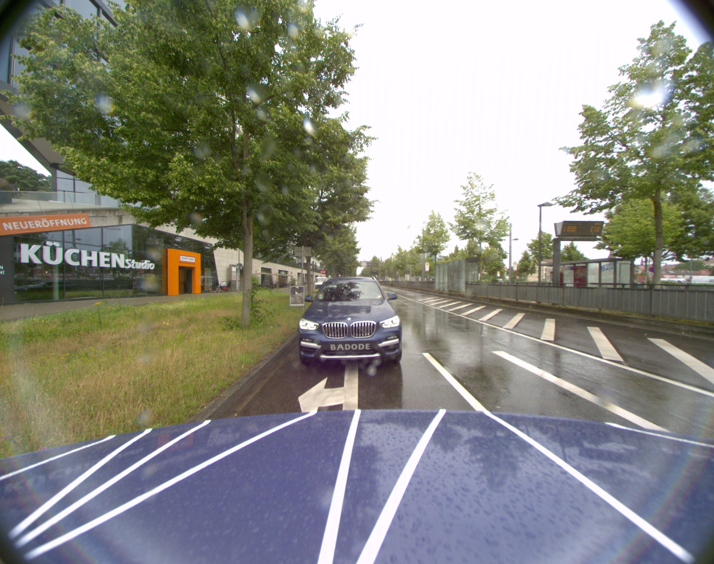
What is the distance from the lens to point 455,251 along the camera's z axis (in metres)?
77.5

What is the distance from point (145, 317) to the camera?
9.02 m

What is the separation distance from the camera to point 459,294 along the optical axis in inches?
772

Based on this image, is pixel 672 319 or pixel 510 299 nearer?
pixel 672 319

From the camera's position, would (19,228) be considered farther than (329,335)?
Yes

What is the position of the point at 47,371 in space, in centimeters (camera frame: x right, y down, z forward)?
(-490, 136, 395)

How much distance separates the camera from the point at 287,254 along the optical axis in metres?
18.4

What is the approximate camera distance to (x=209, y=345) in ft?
17.6

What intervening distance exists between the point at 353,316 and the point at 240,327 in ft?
12.5

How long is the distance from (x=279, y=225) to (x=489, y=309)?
11.3 m

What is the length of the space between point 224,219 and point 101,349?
3.93 m

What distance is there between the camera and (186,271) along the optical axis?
24557 millimetres

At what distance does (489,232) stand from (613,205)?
884 centimetres

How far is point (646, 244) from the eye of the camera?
1723 centimetres

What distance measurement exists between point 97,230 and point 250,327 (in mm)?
16669

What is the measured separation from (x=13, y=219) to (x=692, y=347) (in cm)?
2521

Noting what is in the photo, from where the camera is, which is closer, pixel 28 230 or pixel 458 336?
pixel 458 336

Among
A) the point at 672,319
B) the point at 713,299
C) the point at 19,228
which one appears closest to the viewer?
the point at 713,299

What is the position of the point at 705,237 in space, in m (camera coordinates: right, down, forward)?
(30.40, -4.14, 21.94)

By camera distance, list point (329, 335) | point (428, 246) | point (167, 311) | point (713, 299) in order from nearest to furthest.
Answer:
point (329, 335) < point (713, 299) < point (167, 311) < point (428, 246)

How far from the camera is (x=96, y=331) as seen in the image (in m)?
6.86

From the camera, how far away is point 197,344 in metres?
5.44

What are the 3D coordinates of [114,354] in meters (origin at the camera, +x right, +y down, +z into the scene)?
(-4.50, 1.29, 4.62)
